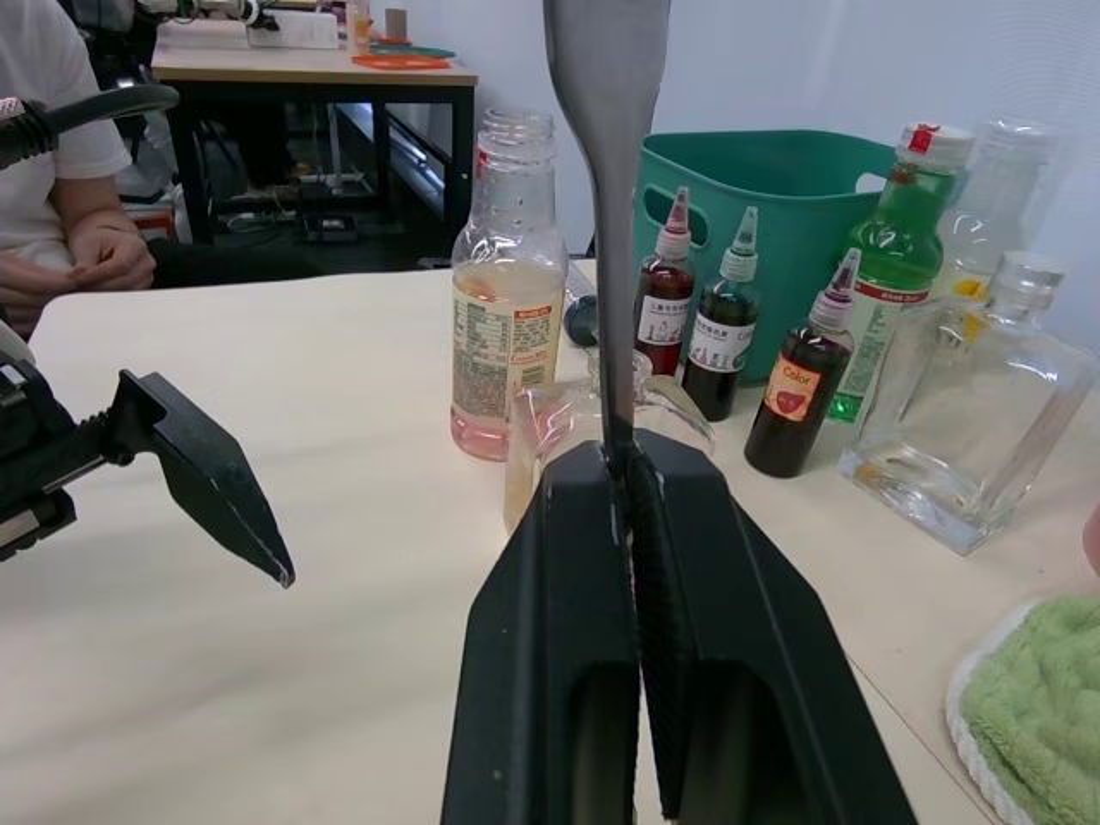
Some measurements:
**What's the actual width across the white cap at (934, 146) (meters)? Number only.**
0.025

**How long is the white cap at (934, 146) please (meters)? Number only.**
0.039

